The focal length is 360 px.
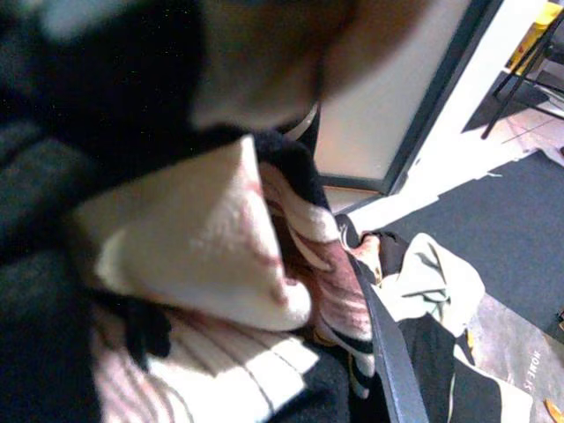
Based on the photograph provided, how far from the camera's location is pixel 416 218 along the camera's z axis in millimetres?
1059

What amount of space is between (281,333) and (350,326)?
0.014m

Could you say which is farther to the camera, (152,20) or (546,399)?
(546,399)

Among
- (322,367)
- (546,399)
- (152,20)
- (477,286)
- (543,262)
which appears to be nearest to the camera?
(152,20)

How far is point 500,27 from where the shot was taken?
2.611 feet

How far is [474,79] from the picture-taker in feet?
2.930

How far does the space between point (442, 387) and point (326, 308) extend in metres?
0.201

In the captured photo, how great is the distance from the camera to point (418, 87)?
2.808ft

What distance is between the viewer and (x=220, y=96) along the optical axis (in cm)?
5.7

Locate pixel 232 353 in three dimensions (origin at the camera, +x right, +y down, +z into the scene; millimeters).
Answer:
(-9, 27, 66)

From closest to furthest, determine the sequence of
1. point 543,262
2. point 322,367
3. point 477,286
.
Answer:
point 322,367 → point 477,286 → point 543,262

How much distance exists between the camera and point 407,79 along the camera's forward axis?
2.739 feet

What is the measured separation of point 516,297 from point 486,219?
9.85 inches

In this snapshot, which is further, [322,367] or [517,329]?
[517,329]

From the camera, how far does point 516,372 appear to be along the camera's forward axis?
2.697 ft

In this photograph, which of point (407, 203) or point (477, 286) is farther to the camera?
point (407, 203)

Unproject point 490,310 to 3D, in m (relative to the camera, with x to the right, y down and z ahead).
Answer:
(0.531, 0.260, 0.908)

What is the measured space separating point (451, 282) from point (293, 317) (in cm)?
26.1

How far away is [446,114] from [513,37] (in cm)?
22.0

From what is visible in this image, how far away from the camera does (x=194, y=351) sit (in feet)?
0.211

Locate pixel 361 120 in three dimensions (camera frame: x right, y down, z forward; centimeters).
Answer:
(20.0, -22.2, 89.7)

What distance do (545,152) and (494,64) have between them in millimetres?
656

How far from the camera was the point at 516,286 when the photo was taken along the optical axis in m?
0.960
